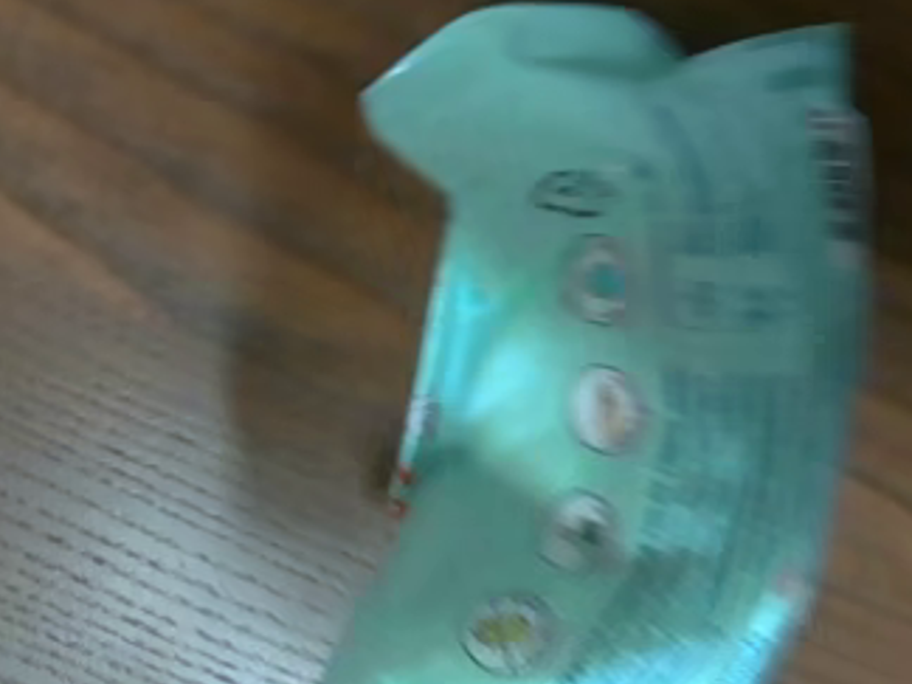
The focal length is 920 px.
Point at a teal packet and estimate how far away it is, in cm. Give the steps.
Location: (584, 609)
Endpoints: (414, 391), (842, 438)
Span in pixels = √((842 - 414)² + (438 - 391)²) = 431 px
Physical span ≈ 6.3 cm
Depth = focal length · physical span / span in pixels = 920 · 6.3 / 431 = 13.4 cm
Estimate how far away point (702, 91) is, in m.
0.119
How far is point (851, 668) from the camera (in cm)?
16.5
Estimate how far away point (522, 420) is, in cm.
13.8
